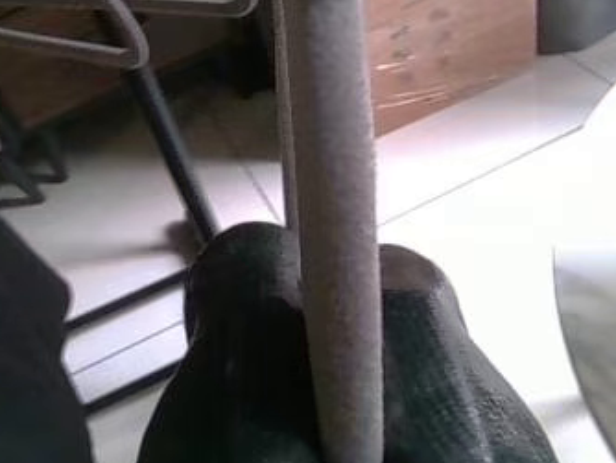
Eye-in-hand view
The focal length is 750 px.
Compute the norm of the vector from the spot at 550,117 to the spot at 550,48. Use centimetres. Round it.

Around 15 cm.

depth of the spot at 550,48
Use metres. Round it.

Around 1.15 m.

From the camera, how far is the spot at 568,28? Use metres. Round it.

Around 1.13 m.

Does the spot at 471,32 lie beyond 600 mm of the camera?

Yes.

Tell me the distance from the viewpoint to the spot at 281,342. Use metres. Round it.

Around 0.07 m.

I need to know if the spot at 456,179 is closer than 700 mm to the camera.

No.

